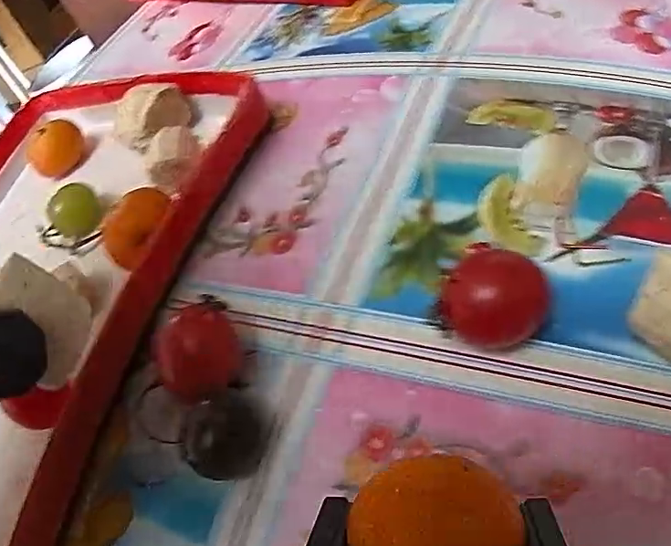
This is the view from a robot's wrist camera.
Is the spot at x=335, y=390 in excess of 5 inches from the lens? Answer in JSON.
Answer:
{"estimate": true}
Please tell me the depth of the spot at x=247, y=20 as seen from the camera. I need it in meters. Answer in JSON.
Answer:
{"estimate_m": 0.366}
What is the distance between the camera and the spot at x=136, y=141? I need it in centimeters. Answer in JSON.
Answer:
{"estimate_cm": 27.7}
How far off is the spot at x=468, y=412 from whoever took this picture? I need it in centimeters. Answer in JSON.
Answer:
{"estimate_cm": 16.1}
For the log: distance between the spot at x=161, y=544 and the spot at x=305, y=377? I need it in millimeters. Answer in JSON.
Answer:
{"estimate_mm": 78}
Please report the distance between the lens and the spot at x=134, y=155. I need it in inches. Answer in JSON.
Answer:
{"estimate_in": 11.6}
